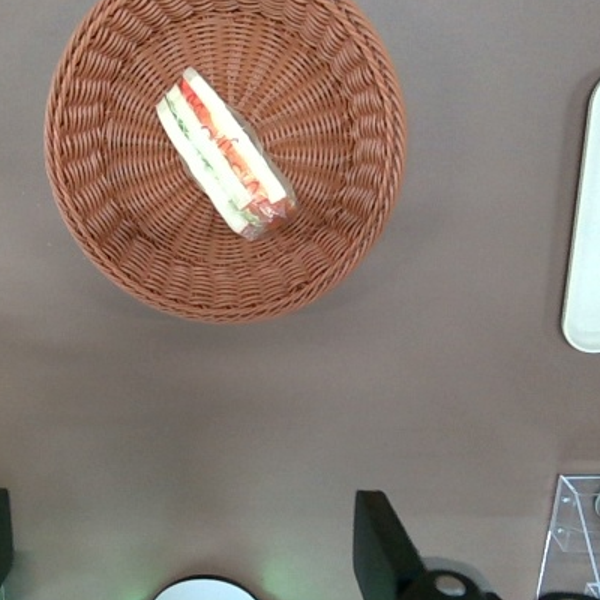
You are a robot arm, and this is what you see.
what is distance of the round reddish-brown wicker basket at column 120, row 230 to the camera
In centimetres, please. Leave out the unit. 52.8
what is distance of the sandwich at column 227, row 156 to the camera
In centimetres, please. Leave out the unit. 42.8
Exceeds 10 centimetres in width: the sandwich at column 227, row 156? No.
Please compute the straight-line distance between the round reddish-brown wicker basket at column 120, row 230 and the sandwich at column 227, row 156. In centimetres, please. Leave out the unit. 14.5
